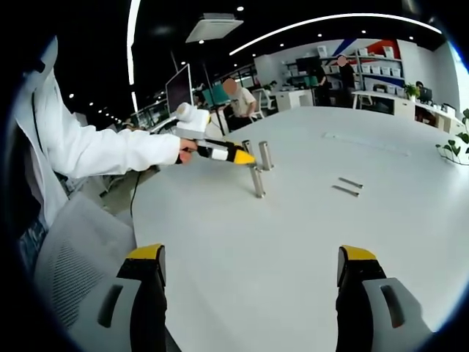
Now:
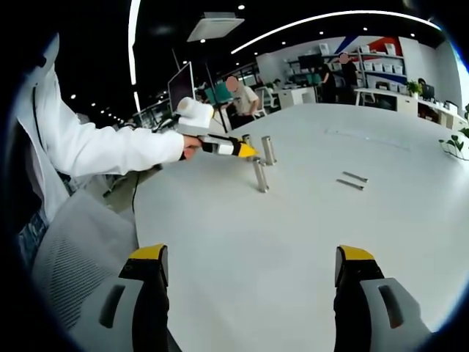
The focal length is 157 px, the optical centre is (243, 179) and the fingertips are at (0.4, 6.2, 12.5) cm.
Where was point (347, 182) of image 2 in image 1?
[343, 188]
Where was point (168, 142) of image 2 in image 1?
[165, 144]
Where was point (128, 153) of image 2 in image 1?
[128, 154]
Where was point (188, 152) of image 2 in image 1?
[184, 156]
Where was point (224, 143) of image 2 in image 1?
[218, 148]
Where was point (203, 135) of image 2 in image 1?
[199, 139]
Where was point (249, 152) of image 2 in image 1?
[246, 159]
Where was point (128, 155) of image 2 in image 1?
[128, 156]
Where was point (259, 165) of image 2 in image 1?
[256, 171]
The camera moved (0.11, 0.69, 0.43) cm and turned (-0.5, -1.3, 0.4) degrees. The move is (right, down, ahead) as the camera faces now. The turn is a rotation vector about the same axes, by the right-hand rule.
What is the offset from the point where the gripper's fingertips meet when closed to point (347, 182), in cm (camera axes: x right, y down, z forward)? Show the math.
Same point in image 1: (343, 188)
Lens distortion: too large to triangulate
Estimated depth: about 22.5 cm
Right of the camera: about 17.8 cm
Down from the camera: about 0.5 cm
Offset = (right, down, depth) - fingertips = (17.8, 0.5, 22.5) - (0.4, 6.2, 12.5) = (17.4, -5.7, 10.0) cm
Between the fingers? no
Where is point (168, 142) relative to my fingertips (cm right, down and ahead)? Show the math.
Same point in image 1: (165, 144)
Lens distortion: too large to triangulate
Estimated depth: about 27.4 cm
Right of the camera: about -14.6 cm
Down from the camera: about -7.2 cm
Offset = (right, down, depth) - fingertips = (-14.6, -7.2, 27.4) - (0.4, 6.2, 12.5) = (-15.0, -13.4, 14.9) cm
Between the fingers? no
